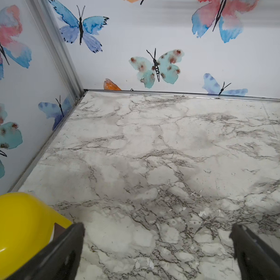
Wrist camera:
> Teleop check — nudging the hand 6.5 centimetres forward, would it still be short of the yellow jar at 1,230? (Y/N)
N
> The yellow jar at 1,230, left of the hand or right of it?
Left
